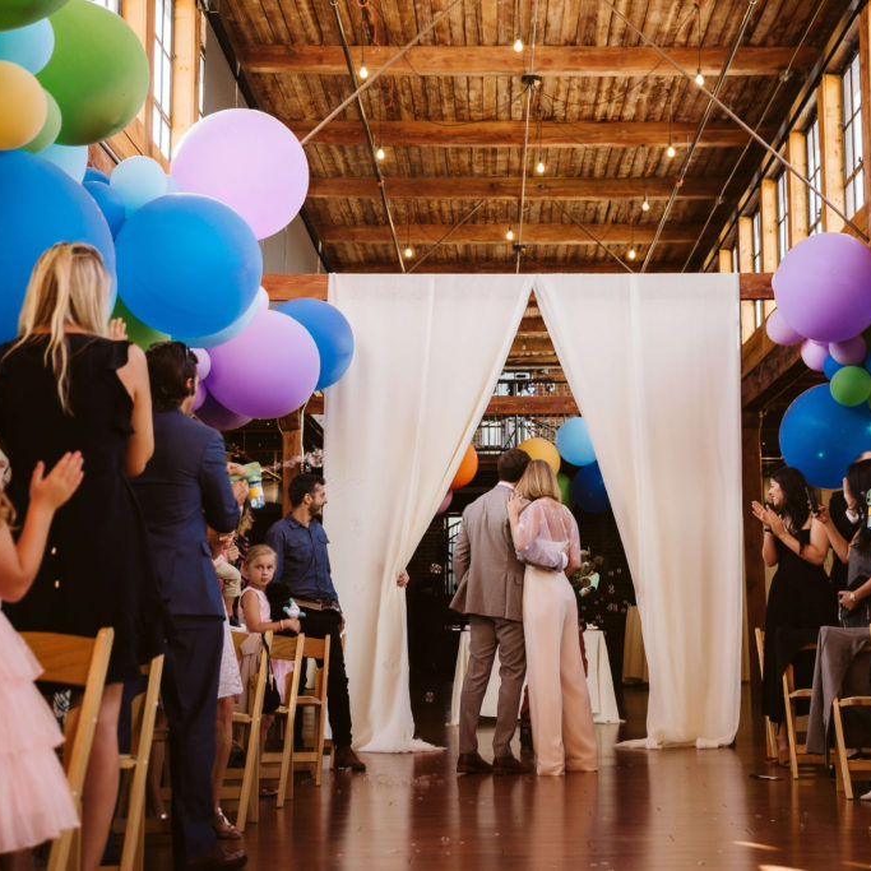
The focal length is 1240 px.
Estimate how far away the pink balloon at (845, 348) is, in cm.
631.6
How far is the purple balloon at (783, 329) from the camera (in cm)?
655.9
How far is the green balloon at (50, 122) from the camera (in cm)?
345.1
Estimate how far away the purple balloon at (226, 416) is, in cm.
539.8
